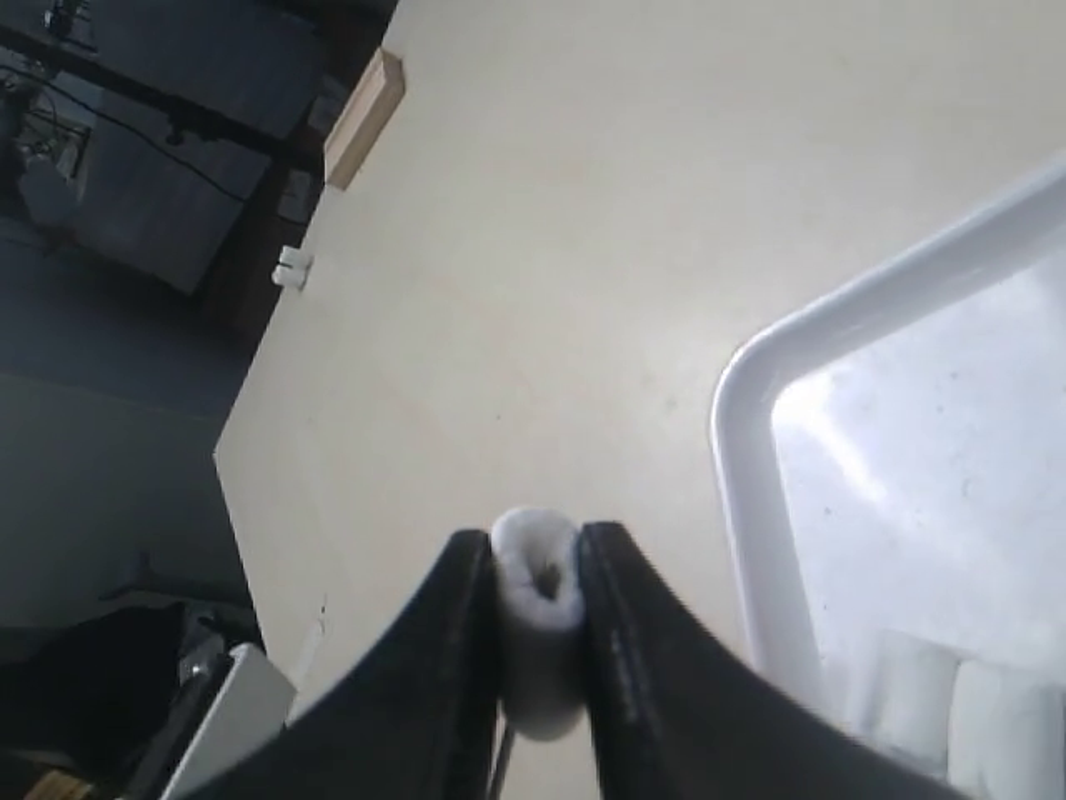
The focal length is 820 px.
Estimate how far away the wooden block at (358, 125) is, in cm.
70.5
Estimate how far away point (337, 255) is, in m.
0.713
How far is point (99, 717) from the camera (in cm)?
108.1
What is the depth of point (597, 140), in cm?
41.2
